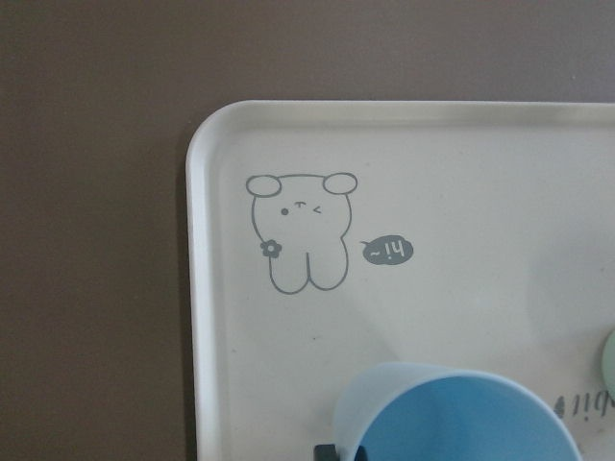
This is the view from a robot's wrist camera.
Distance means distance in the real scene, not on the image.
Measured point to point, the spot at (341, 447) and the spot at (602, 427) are 168 millimetres apart.
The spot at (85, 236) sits 216 millimetres from the camera.
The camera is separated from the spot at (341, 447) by 184 millimetres.
